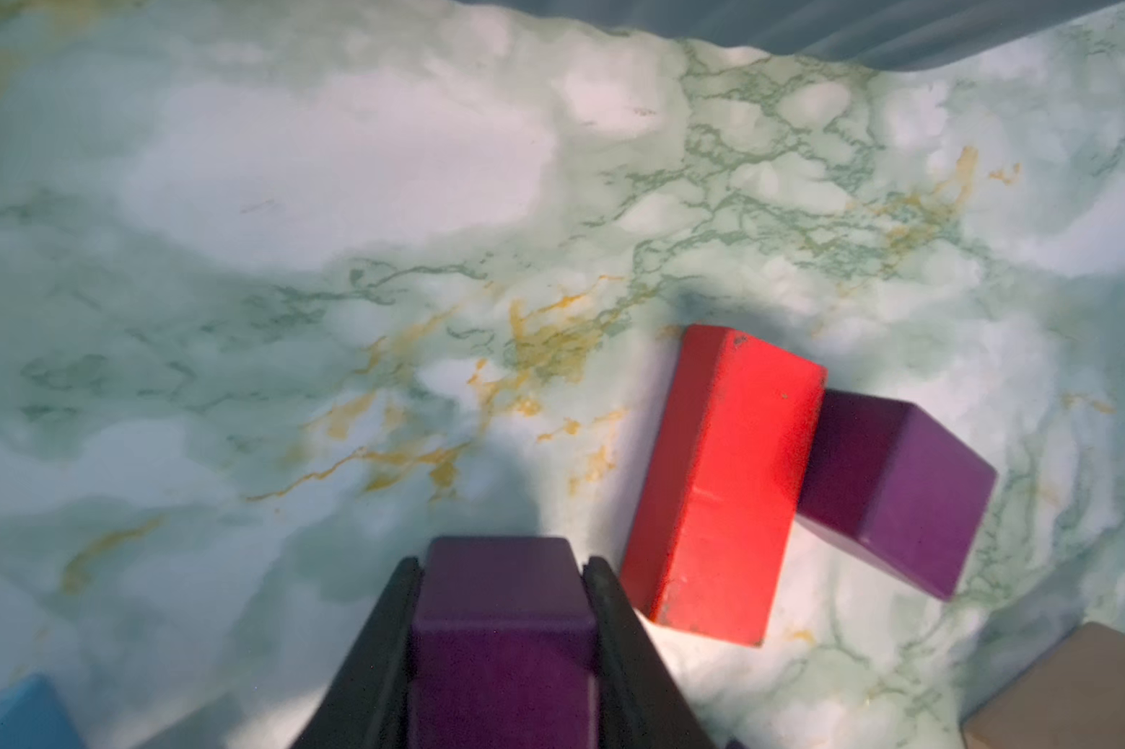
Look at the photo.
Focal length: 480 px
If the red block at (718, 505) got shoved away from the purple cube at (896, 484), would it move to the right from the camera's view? no
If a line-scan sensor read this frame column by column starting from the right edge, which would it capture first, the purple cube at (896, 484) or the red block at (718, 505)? the purple cube
